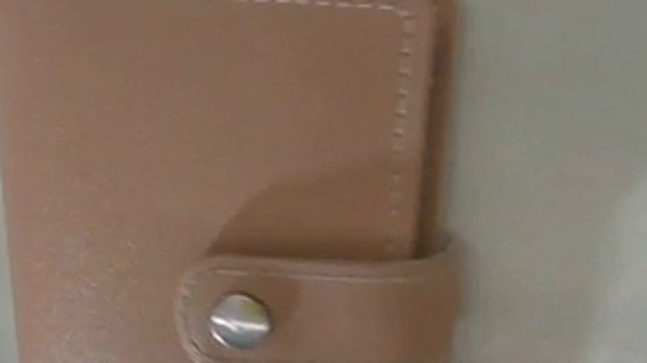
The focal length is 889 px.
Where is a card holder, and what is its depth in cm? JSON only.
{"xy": [211, 291], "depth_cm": 14.4}
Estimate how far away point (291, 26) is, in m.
0.131
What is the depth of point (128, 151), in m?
0.141
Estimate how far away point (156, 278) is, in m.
0.148
